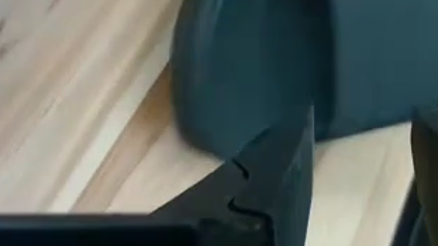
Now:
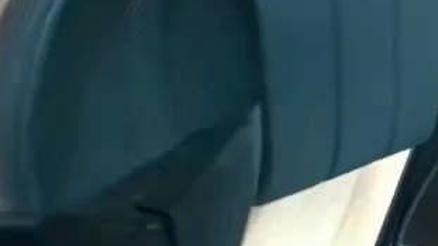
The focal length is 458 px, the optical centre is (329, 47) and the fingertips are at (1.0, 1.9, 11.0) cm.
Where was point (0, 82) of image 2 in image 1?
[187, 48]
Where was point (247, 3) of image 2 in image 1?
[324, 13]
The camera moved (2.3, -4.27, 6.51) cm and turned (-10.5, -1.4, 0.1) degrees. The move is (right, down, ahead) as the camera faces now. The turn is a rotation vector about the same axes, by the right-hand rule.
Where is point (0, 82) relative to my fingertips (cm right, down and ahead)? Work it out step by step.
Match in image 1: (187, 48)
Lens distortion: small
Corrected for the turn = (187, 48) rotated by (10.5, 1.4, -0.1) degrees = (197, -36)
Disparity in x = 197 - 0 = 197 px
Pixels from centre = 197 - 329 = -132 px
Depth = (focal length * move right - pixels from centre * move ahead) / disparity = (458 * 2.3 - (-132) * 6.51) / 197 = (1053.4 - (-859.32)) / 197 = 1912.72 / 197 = 9.7 cm
Right of the camera = (x - centre x) * depth / focal length = (0 - 329) * 9.7 / 458 = -7.0 cm
Down from the camera = (y - centre y) * depth / focal length = (82 - 47) * 9.7 / 458 = 0.7 cm
From the fingertips = (right, down, depth) - fingertips = (-7.0, 0.7, 9.7) - (1.0, 1.9, 11.0) = (-8.0, -1.2, -1.3) cm
Between the fingers? no
